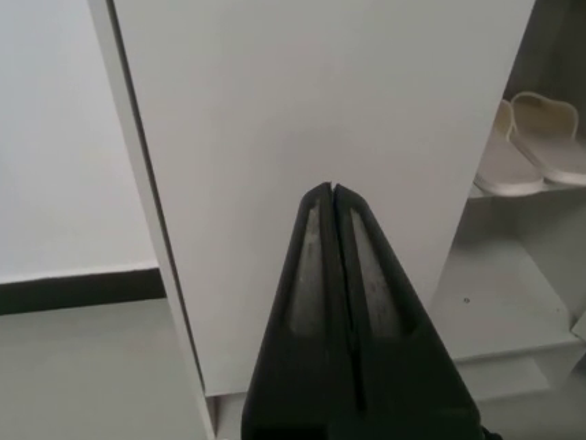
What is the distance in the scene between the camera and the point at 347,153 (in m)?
0.337

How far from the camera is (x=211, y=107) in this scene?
0.293m

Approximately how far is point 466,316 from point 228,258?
0.385 m

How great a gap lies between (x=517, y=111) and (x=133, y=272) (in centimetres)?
60.9

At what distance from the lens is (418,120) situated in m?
0.330

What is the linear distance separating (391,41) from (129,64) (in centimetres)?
16.5

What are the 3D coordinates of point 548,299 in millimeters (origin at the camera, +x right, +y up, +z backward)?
(366, -114, -632)

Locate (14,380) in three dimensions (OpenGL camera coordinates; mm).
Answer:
(-414, -239, -662)

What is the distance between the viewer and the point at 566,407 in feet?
2.173

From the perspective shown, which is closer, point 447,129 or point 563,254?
point 447,129

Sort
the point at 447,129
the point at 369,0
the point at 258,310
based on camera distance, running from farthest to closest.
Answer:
the point at 258,310 > the point at 447,129 > the point at 369,0

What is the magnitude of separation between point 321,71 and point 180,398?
1.772ft

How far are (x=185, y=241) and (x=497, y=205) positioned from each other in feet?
1.883

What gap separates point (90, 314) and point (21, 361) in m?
0.116

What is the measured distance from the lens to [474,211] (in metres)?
0.744

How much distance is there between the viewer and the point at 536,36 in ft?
1.972

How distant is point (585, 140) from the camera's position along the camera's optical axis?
55.2 centimetres

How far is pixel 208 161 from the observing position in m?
0.318

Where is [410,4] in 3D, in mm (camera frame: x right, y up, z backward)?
(73, 134, -276)

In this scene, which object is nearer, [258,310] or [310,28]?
[310,28]

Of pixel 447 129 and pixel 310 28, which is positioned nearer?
pixel 310 28

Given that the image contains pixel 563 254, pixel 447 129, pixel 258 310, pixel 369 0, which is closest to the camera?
pixel 369 0

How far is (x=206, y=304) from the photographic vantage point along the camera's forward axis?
0.413 m
